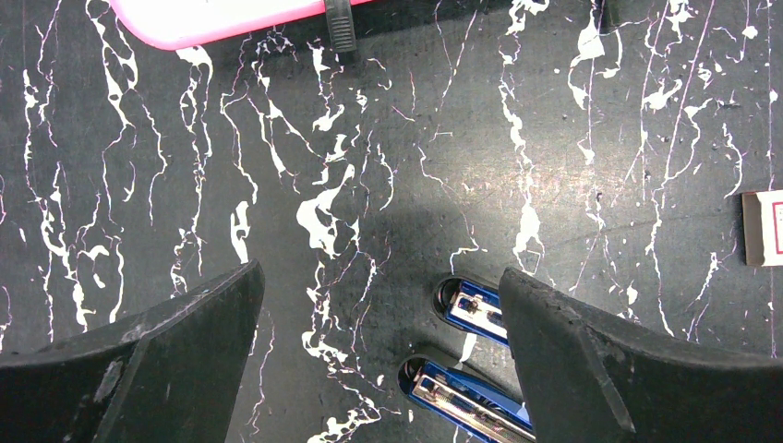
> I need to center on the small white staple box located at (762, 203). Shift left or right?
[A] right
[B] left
[A]
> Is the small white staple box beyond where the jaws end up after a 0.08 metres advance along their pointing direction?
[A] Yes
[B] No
[B]
